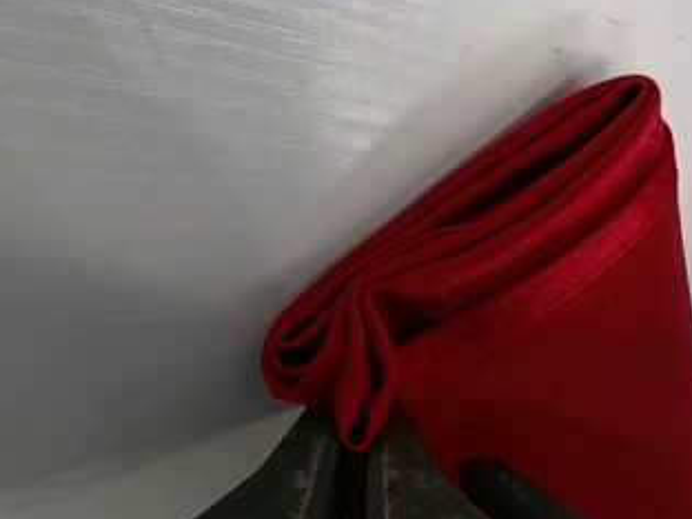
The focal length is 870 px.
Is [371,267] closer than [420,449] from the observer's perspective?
No

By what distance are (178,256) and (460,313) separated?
0.048 metres

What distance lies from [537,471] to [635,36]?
8.2cm

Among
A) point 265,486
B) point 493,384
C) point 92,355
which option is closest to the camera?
point 265,486

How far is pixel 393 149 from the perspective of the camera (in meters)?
0.134

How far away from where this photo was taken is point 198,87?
113mm

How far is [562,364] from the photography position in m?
0.158

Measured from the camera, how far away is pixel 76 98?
0.347 ft

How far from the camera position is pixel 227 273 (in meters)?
0.131

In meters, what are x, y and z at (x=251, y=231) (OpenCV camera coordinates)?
(-0.014, -0.004, 0.129)

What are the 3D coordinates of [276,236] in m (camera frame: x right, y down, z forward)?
(-0.010, -0.003, 0.132)

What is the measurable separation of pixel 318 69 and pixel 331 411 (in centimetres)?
5.1

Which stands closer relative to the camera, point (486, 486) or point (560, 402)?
point (486, 486)

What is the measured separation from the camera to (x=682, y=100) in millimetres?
163

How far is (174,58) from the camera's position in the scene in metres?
0.109

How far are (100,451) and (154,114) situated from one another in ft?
0.184

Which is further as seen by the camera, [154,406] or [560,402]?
[560,402]

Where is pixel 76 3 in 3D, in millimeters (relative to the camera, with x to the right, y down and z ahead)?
(-30, -28, 100)

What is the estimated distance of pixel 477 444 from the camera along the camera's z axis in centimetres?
15.8

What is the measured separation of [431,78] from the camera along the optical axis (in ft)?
0.429

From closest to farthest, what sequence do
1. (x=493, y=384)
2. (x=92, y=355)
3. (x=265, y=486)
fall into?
1. (x=265, y=486)
2. (x=92, y=355)
3. (x=493, y=384)

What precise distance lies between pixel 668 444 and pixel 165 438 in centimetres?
10.8

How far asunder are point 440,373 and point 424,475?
0.146 ft
